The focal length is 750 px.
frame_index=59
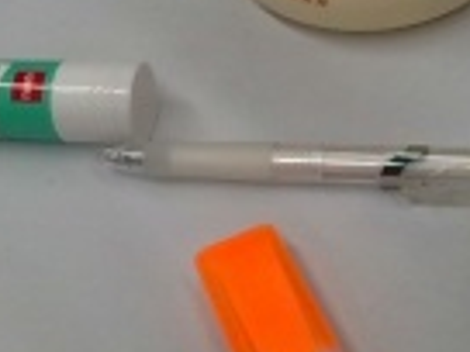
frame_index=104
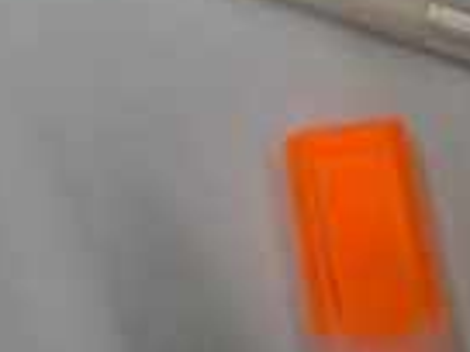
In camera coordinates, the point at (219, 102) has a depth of 158 mm.
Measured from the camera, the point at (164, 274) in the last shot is 149 mm away.
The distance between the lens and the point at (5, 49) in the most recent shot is 163 mm.
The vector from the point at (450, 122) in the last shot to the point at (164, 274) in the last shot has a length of 65 mm.
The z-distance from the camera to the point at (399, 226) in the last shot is 137 mm.
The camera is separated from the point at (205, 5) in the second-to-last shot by 268 mm.
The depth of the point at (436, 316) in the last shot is 135 mm.
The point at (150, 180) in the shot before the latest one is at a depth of 226 mm.
